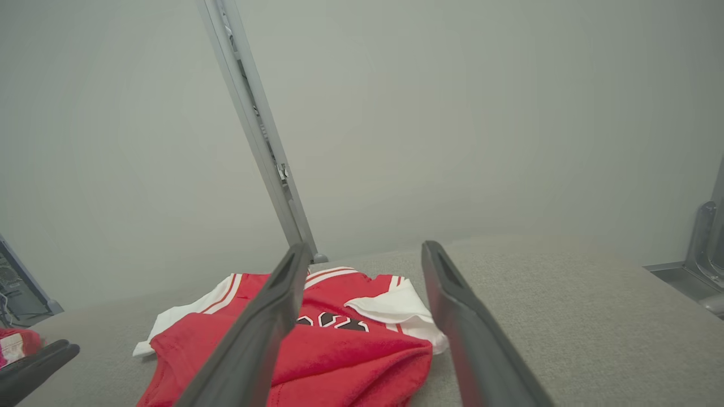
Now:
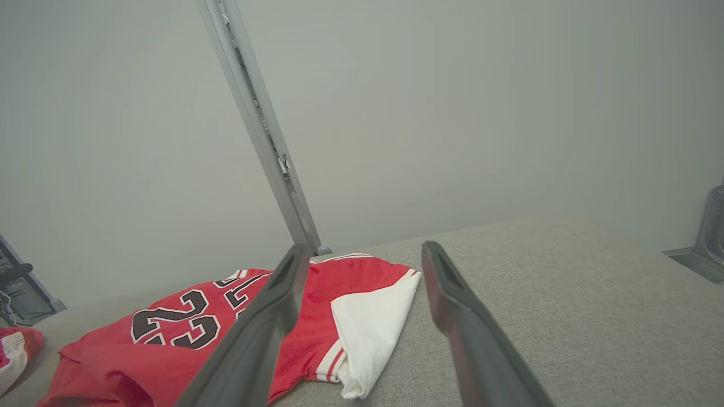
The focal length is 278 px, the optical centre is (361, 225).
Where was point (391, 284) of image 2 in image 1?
[380, 294]
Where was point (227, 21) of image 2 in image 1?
[230, 33]
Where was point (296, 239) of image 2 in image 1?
[293, 243]
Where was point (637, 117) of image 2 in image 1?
[627, 134]
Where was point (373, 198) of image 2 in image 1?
[369, 207]
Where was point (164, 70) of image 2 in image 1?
[167, 78]
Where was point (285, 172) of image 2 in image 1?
[283, 179]
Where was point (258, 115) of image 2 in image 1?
[257, 124]
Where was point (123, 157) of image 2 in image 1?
[124, 162]
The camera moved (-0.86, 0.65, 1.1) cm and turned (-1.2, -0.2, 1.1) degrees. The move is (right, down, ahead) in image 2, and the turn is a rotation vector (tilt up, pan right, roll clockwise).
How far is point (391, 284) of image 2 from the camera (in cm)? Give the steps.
In image 1: (380, 294)
Lens distortion: small
Corrected for the turn = (380, 294) rotated by (1.2, 0.2, -1.1) degrees = (382, 287)
Disparity in x = 382 - 391 = -9 px, too small to triangulate
Depth by eye ≈ 31.0 cm
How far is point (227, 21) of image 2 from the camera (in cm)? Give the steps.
In image 1: (230, 33)
Lens distortion: small
Corrected for the turn = (230, 33) rotated by (1.2, 0.2, -1.1) degrees = (225, 27)
Disparity in y = 27 - 21 = 6 px, too small to triangulate
Depth by eye ≈ 55.5 cm
